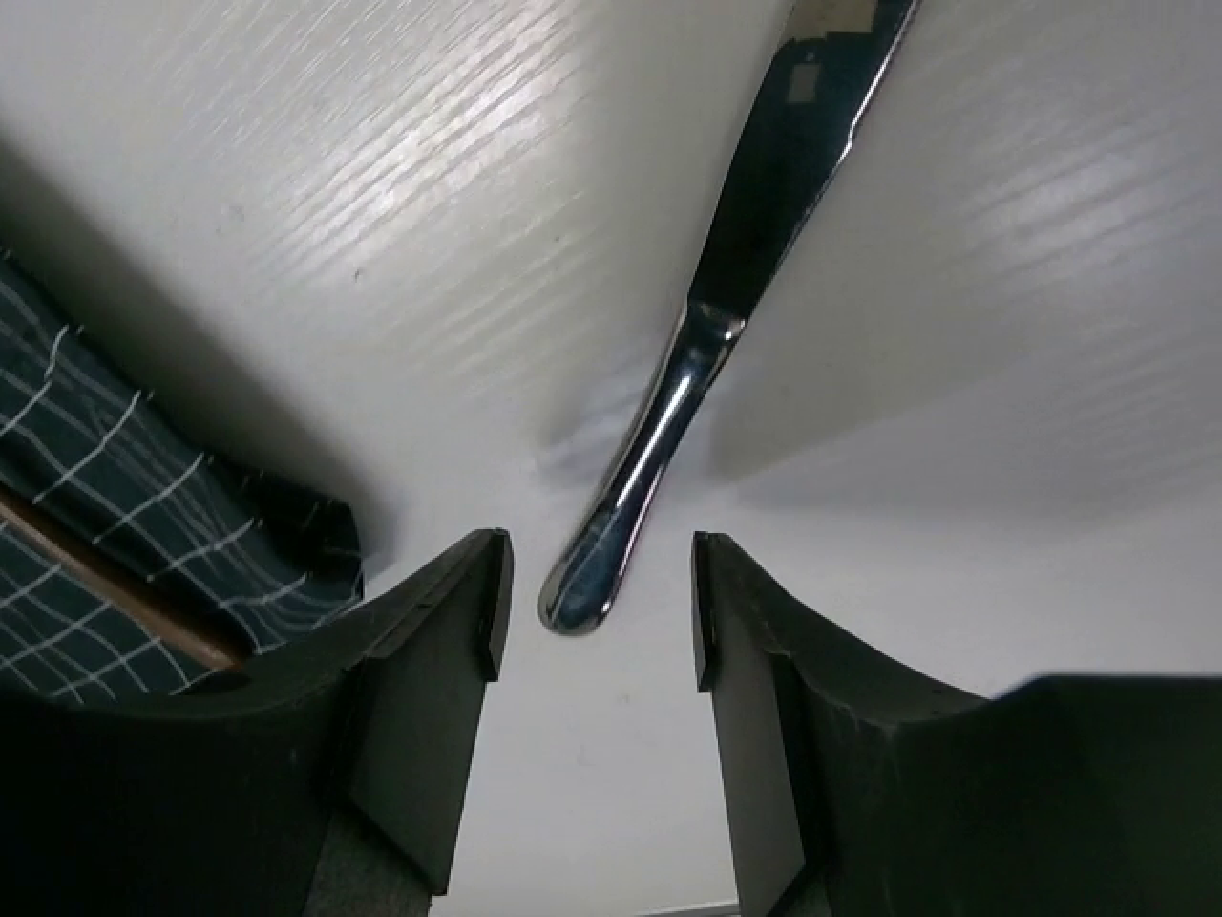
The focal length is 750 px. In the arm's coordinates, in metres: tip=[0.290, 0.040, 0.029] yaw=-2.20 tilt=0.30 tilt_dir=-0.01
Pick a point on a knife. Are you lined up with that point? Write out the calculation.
Knife: at (669, 409)
Spot straight below the gripper: (613, 502)
Error right in the picture ≈ 0.012 m
Error up in the picture ≈ 0.025 m
Picture right, in the arm's axes = (cos(yaw), sin(yaw)) = (cos(-2.20), sin(-2.20)) = (-0.589, -0.808)
Picture up, in the arm's axes = (-sin(yaw), cos(yaw)) = (0.808, -0.589)
Move = error right × picture right + error up × picture up = 0.012 × (-0.589, -0.808) + 0.025 × (0.808, -0.589) = (0.013, -0.024) m
Target = tip + move = (0.290, 0.040) + (0.013, -0.024) = (0.303, 0.016) m
Length of the move = √(0.013² + (-0.024)²) = 0.027 m
Lined up (within 0.02 m)? 0.027 ≥ 0.02, so no
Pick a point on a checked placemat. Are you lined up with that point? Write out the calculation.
Checked placemat: at (96, 497)
Spot straight below the gripper: (613, 502)
Error right in the picture ≈ -0.126 m
Error up in the picture ≈ -0.011 m
Picture right, in the arm's axes = (cos(yaw), sin(yaw)) = (cos(-2.20), sin(-2.20)) = (-0.589, -0.808)
Picture up, in the arm's axes = (-sin(yaw), cos(yaw)) = (0.808, -0.589)
Move = error right × picture right + error up × picture up = -0.126 × (-0.589, -0.808) + (-0.011) × (0.808, -0.589) = (0.065, 0.108) m
Target = tip + move = (0.290, 0.040) + (0.065, 0.108) = (0.355, 0.148) m
Length of the move = √(0.065² + 0.108²) = 0.126 m
Lined up (within 0.02 m)? 0.126 ≥ 0.02, so no
